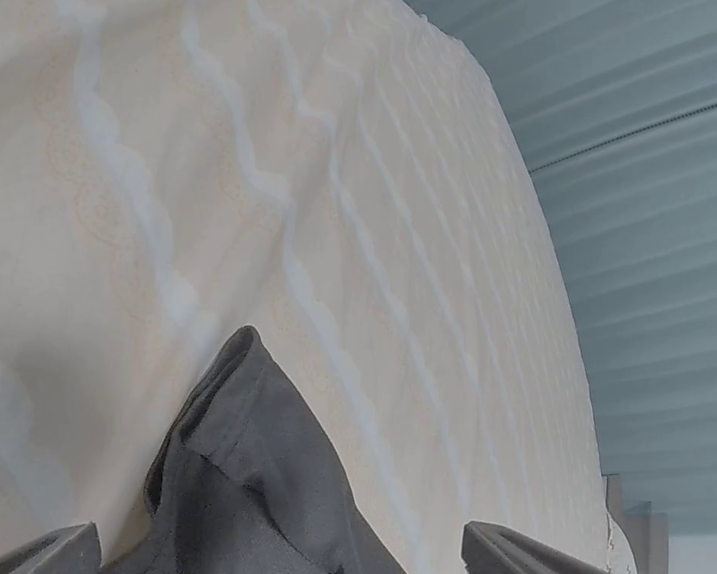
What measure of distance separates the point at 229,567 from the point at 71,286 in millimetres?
119

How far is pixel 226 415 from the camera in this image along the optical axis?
13.9 cm

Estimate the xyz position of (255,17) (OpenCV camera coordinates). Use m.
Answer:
(-0.060, -0.181, 0.234)

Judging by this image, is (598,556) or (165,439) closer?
(165,439)

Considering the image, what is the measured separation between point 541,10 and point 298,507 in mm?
1548

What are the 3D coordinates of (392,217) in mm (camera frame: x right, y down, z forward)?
(26, -52, 304)

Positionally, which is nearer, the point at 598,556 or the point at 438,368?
the point at 438,368

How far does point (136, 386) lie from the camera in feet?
0.380

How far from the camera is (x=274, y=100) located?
223 millimetres

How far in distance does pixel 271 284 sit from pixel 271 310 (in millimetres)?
13

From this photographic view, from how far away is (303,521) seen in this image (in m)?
0.150

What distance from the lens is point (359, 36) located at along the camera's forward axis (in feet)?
1.199

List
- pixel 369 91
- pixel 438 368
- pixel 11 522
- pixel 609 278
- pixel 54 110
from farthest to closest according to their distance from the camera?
pixel 609 278, pixel 369 91, pixel 438 368, pixel 54 110, pixel 11 522

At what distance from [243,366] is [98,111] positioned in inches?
4.68

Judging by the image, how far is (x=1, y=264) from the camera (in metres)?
0.090

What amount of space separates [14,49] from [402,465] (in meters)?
0.284

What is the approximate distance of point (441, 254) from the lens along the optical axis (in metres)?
0.361

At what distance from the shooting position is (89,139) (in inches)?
4.90

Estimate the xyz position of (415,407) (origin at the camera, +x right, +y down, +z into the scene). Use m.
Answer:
(0.039, 0.079, 0.258)

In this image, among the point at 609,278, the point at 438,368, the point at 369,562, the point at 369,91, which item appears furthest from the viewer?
the point at 609,278

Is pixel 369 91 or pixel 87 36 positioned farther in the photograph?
pixel 369 91

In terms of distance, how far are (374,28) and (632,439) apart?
174.3 cm

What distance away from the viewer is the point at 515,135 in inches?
51.93
